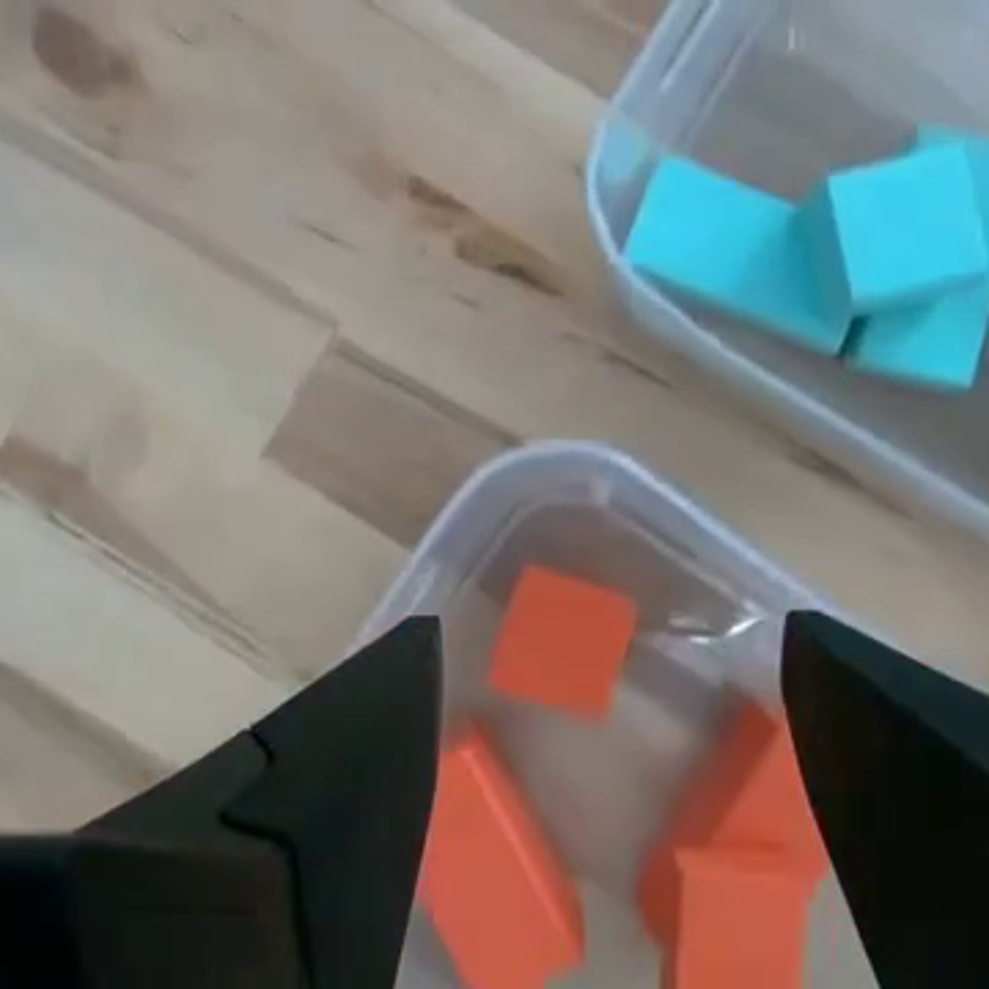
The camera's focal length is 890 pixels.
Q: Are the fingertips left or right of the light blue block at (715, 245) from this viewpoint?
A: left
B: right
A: A
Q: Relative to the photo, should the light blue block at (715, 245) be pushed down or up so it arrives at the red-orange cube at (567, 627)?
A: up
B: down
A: B
